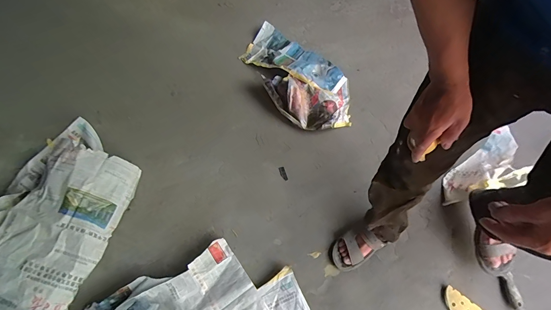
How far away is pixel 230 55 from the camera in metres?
1.771

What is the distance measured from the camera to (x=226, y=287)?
88.1 centimetres

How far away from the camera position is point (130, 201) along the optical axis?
3.370 feet

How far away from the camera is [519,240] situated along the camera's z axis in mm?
396

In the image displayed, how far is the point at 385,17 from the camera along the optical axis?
5.024 ft

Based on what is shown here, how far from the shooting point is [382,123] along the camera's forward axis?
1198 millimetres

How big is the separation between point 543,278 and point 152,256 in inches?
47.10

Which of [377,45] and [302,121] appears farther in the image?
[377,45]

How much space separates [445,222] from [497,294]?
23.6 centimetres

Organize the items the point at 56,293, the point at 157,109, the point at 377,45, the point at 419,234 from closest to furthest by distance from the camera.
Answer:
the point at 56,293
the point at 419,234
the point at 377,45
the point at 157,109

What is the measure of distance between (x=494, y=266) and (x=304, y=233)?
0.546m

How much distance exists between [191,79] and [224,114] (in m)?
0.542

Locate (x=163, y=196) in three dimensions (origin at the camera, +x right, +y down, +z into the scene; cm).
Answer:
(-40.0, 14.8, 104.5)

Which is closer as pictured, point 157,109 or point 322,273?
point 322,273

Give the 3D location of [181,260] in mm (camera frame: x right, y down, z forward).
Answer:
(-309, 347, 963)

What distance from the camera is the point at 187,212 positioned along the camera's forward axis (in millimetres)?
1025

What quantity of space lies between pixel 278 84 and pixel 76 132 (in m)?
0.782

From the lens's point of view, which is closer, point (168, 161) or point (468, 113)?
point (468, 113)

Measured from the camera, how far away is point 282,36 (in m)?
1.477

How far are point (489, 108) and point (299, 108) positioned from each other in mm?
764

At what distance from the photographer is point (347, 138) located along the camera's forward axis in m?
1.161

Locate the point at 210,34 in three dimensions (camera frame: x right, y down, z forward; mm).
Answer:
(-360, -662, 1637)

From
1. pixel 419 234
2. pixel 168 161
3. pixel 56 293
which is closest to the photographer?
pixel 56 293
